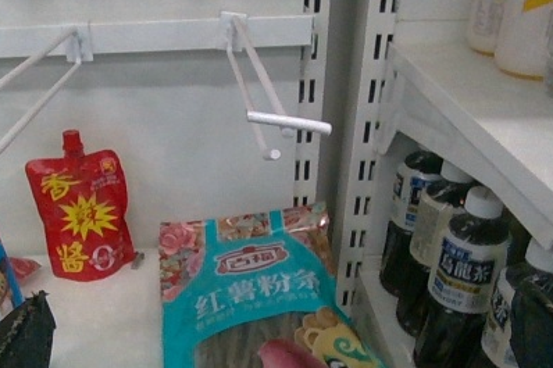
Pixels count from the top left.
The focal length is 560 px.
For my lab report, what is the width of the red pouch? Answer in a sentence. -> The red pouch measures 94 mm across.
